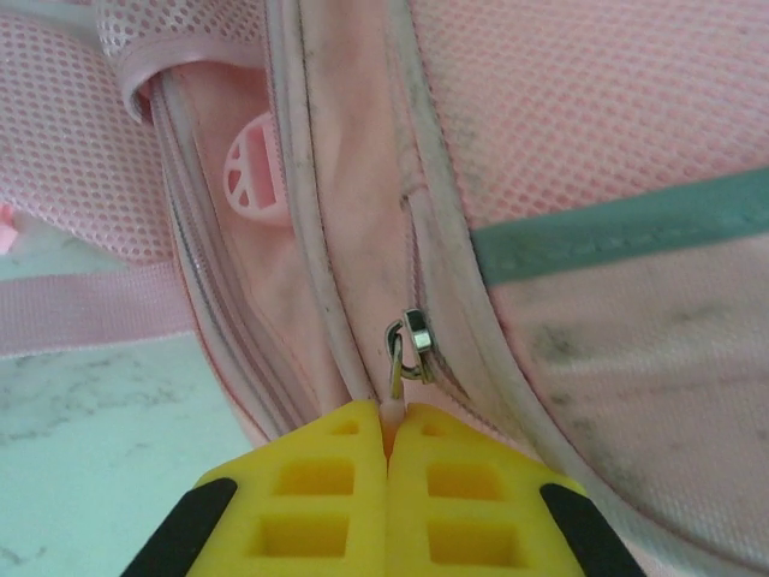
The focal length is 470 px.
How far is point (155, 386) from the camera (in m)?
0.160
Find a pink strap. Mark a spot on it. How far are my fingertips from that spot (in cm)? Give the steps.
Where the fingertips would meet: pixel (387, 433), depth ≈ 9.5 cm
Pink strap: pixel (63, 311), depth ≈ 15.7 cm
Forward = object depth - fingertip depth = 15.7 - 9.5 = 6.2 cm
Right of the fingertips ≈ -10.9 cm
Down from the fingertips ≈ -2.1 cm
Total distance = sqrt(forward^2 + right^2 + down^2) = sqrt(6.2^2 + (-10.9)^2 + (-2.1)^2) = 12.7 cm
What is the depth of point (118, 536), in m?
0.150
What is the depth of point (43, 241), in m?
0.158
